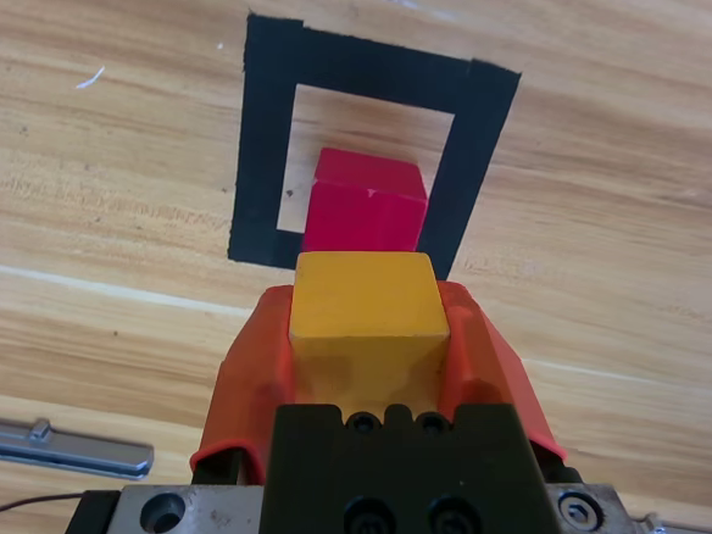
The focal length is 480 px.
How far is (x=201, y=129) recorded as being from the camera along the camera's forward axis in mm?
191

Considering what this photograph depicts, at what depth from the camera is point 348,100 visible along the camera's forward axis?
0.185 m

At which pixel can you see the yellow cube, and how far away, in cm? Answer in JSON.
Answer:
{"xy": [368, 298], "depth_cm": 12.5}

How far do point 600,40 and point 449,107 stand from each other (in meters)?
0.057

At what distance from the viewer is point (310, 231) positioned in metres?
0.168

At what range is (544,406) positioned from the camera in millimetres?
265

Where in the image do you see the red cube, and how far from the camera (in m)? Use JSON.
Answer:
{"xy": [365, 202], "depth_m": 0.163}

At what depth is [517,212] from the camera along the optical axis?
20.8 centimetres

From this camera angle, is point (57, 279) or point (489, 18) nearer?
point (489, 18)

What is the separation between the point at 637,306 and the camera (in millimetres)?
232

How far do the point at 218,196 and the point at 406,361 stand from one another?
0.124 metres

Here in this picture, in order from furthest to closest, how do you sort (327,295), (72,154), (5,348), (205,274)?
(5,348) > (205,274) > (72,154) > (327,295)

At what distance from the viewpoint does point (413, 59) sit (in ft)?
0.583

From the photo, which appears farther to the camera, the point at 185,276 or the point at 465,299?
the point at 185,276

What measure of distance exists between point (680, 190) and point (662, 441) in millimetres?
160

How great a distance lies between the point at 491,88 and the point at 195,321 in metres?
0.173

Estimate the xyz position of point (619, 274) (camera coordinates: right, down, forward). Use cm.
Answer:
(12.2, 0.4, 22.3)

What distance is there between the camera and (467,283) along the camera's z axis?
0.226 metres

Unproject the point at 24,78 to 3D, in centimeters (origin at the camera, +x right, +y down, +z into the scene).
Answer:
(-12.9, -7.3, 18.2)
